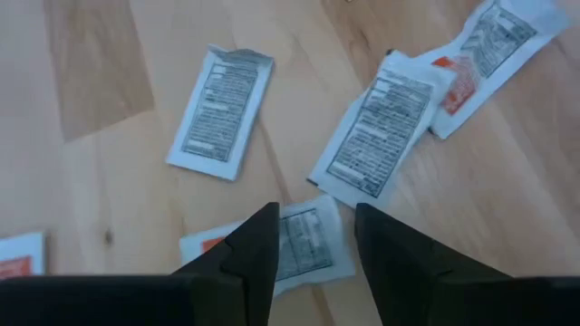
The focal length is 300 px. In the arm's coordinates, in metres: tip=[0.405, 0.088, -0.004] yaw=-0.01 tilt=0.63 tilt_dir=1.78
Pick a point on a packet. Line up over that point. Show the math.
Packet: pixel (308, 244)
Going straight down, the gripper lands at: (320, 214)
Error right in the image ≈ -0.005 m
Error up in the image ≈ -0.011 m
Image right, in the arm's axes = (cos(yaw), sin(yaw)) = (cos(-0.01), sin(-0.01)) = (1.000, -0.010)
Image up, in the arm's axes = (-sin(yaw), cos(yaw)) = (0.010, 1.000)
Move = error right · image right + error up · image up = -0.005 · (1.000, -0.010) + (-0.011) · (0.010, 1.000) = (-0.005, -0.011) m
New position = tip + move = (0.405, 0.088) + (-0.005, -0.011) = (0.400, 0.077) m
Distance to move = √((-0.005)² + (-0.011)²) = 0.012 m
Lined up to begin with (within 0.02 m)? 0.012 < 0.02, so yes
